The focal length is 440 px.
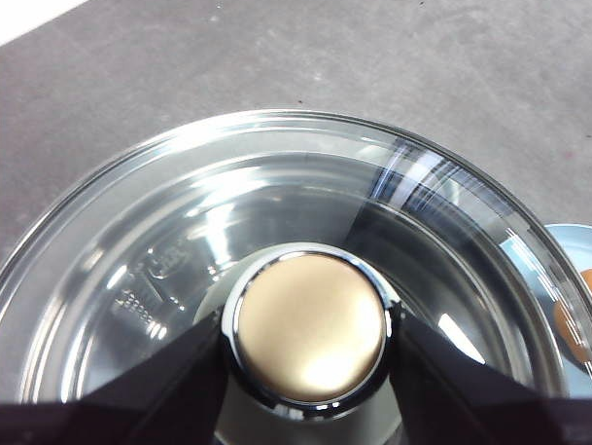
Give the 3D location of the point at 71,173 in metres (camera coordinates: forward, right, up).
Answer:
(0.413, -0.206, 0.045)

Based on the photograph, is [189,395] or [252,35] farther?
[252,35]

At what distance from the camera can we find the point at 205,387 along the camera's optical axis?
0.10m

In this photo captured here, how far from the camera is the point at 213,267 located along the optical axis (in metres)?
0.19

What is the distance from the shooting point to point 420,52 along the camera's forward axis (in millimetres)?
503

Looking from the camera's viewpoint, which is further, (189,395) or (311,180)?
(311,180)

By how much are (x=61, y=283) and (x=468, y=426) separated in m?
0.15

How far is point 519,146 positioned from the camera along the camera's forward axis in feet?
1.44

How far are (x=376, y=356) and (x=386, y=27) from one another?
1.645 ft

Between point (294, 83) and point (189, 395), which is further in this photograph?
point (294, 83)

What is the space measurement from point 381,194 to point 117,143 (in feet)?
1.07

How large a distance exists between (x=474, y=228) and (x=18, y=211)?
1.264ft

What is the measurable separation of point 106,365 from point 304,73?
1.275ft

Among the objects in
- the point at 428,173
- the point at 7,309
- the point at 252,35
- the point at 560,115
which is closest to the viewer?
the point at 7,309

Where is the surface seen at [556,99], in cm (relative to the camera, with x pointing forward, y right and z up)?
(46.9, 27.9, 13.1)

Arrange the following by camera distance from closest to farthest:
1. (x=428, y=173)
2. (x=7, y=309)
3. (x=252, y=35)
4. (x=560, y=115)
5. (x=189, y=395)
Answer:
(x=189, y=395)
(x=7, y=309)
(x=428, y=173)
(x=560, y=115)
(x=252, y=35)

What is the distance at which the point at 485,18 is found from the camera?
534 mm

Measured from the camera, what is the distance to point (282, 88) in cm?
47.1

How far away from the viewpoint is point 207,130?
188 millimetres

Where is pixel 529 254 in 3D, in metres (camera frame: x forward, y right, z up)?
(0.166, 0.088, -0.012)

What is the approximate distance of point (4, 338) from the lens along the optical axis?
0.15 m

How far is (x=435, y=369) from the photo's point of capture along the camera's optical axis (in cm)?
8.9

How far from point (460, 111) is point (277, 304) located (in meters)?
0.42
